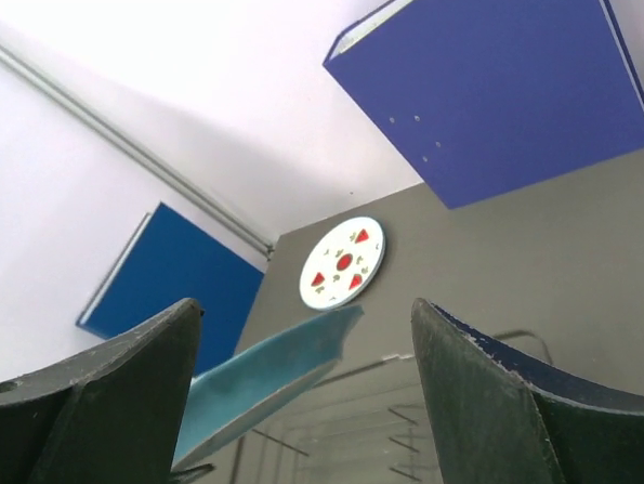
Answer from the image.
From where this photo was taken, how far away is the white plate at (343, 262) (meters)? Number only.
0.811

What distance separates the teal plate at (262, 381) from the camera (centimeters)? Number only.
23.4

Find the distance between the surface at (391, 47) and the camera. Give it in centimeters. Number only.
50.3

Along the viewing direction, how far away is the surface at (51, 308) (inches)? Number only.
30.2

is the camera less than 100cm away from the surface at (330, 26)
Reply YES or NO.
YES.

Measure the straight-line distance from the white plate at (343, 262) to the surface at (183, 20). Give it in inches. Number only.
19.1

